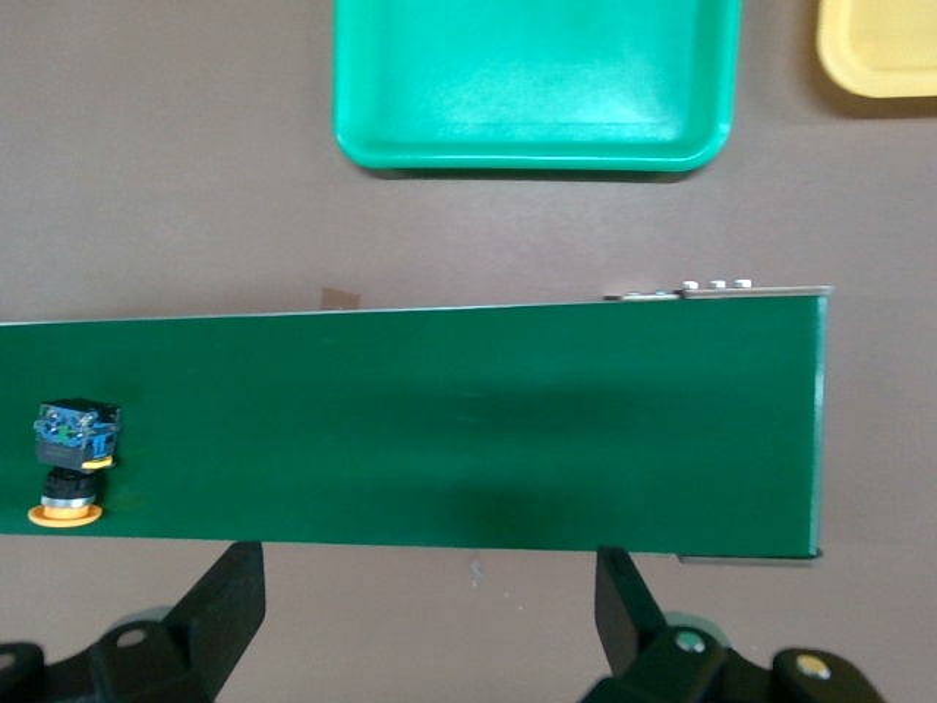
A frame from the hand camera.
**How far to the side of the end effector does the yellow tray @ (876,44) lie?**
Right by 10.2 inches.

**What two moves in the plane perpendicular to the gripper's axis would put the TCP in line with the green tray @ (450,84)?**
Left by 0.1 inches, up by 8.5 inches.

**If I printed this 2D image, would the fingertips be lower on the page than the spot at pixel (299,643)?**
No.

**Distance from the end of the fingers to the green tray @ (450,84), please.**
12.9 inches.

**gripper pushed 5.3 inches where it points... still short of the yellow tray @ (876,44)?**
Yes.

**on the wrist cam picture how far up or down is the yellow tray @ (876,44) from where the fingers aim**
Up by 8.9 inches.

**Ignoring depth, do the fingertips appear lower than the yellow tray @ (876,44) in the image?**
Yes.

